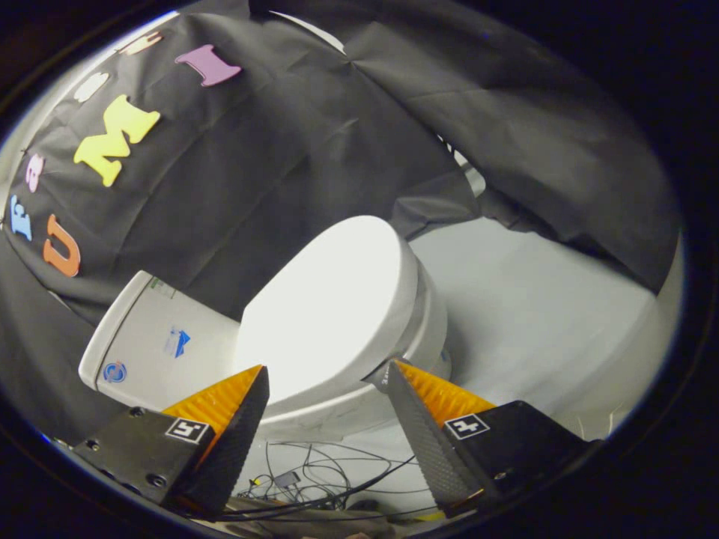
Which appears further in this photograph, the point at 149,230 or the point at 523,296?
the point at 149,230

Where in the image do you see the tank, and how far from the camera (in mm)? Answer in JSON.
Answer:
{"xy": [150, 344], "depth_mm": 336}

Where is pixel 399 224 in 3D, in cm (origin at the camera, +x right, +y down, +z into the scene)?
(18.8, -23.8, 108.9)

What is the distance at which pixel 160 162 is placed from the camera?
59.8cm

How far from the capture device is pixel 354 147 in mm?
855

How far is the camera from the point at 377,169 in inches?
36.66

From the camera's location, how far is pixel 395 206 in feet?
3.464

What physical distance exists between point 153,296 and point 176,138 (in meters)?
0.704

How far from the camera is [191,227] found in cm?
83.4

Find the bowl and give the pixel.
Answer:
(428, 337)

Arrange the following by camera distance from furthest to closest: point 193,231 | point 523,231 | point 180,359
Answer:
1. point 193,231
2. point 523,231
3. point 180,359

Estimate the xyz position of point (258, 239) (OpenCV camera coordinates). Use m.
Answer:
(-0.449, -0.158, 1.004)

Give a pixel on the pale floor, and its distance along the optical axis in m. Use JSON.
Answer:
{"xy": [532, 314], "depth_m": 0.527}

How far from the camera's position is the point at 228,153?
727mm

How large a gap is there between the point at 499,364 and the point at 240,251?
1.113 m

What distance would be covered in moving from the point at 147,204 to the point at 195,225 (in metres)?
0.258

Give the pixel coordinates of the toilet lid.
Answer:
(330, 299)

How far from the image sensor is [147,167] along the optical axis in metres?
0.576

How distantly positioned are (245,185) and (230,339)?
0.685 m

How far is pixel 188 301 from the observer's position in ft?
1.713
